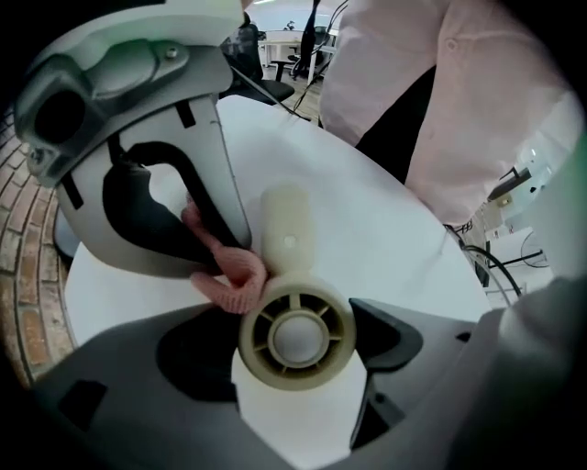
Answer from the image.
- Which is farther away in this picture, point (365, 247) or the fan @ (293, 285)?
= point (365, 247)
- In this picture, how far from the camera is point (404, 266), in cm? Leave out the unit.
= 12.7
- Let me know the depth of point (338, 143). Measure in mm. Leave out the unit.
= 170
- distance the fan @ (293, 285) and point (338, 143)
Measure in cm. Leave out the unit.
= 19.4
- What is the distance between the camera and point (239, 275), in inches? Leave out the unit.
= 2.8
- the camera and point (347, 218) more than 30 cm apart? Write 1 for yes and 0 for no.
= 0
